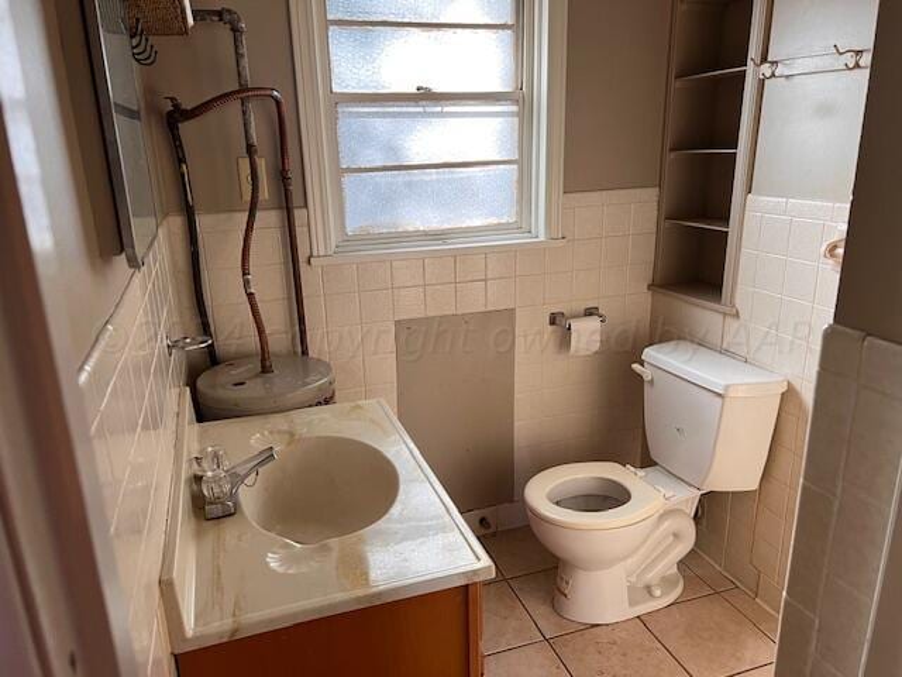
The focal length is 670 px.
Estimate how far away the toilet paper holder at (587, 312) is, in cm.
252.1
